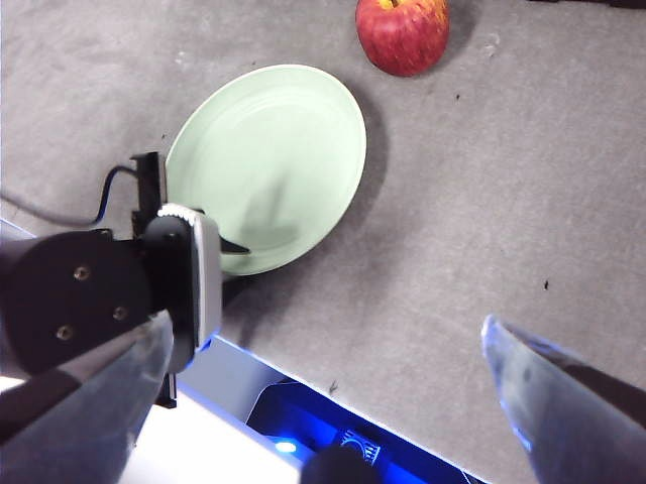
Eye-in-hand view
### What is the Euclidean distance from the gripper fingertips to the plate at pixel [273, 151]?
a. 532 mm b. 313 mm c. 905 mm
b

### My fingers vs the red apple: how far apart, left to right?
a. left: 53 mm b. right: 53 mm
b

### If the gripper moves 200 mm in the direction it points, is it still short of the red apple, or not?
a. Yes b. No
a

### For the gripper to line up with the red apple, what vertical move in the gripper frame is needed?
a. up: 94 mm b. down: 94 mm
a

